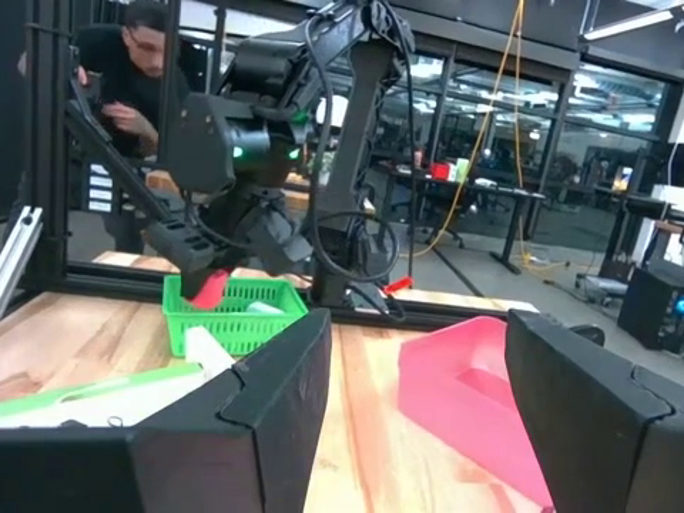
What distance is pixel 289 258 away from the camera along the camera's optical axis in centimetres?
44.5

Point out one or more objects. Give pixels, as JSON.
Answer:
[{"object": "person", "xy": [130, 57]}]

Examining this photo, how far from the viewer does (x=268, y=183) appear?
0.438m

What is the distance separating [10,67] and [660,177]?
15.562 feet

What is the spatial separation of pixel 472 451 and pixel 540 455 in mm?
358

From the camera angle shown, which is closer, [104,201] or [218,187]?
[218,187]

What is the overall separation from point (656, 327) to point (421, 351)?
3.201 meters

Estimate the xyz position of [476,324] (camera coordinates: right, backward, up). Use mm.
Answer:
(165, -556, -83)

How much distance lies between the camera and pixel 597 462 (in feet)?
0.218

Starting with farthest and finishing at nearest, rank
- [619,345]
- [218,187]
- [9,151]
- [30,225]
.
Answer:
1. [9,151]
2. [619,345]
3. [30,225]
4. [218,187]

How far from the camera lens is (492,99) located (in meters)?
4.520

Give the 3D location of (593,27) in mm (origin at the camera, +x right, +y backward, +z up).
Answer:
(2395, -4154, 2182)

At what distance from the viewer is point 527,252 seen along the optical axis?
4.787 m

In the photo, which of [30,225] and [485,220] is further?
[485,220]

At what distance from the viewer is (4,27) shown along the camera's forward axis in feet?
10.089

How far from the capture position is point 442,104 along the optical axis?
14.845ft

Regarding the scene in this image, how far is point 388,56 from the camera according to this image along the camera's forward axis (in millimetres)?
588

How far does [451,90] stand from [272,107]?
4.515 m
